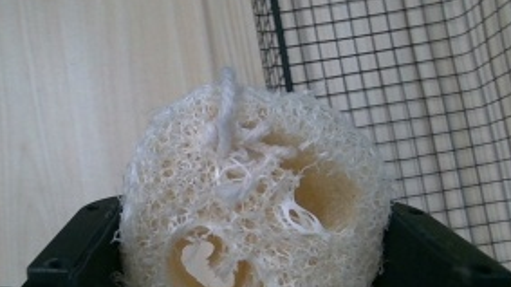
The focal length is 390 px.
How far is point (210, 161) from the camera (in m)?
0.066
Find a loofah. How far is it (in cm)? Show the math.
Position in the image: (255, 201)
Edge pixels: (125, 192), (379, 263)
Span in pixels = √((379 − 125)² + (263 − 192)²) = 264 px
True span ≈ 4.9 cm
Distance from the camera = focal length × true span ÷ span in pixels = 390 × 4.9 ÷ 264 = 7.2 cm
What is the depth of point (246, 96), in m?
0.065
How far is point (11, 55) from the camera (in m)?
0.280
